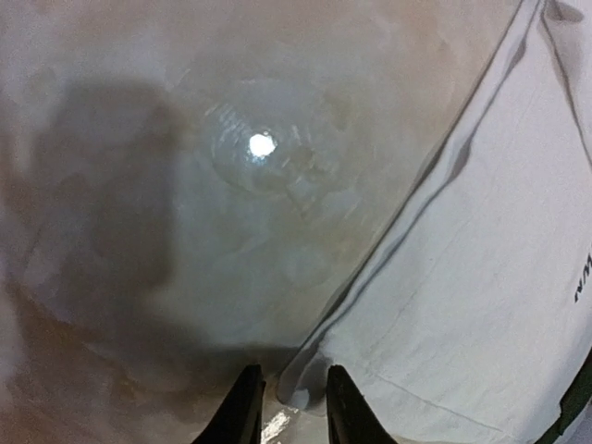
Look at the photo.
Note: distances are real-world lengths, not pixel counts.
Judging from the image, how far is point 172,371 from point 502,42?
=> 18.5cm.
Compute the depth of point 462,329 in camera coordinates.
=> 12.4cm.
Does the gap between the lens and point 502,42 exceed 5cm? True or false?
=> True.
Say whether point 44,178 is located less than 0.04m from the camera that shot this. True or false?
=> False.
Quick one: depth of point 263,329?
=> 9.3cm.
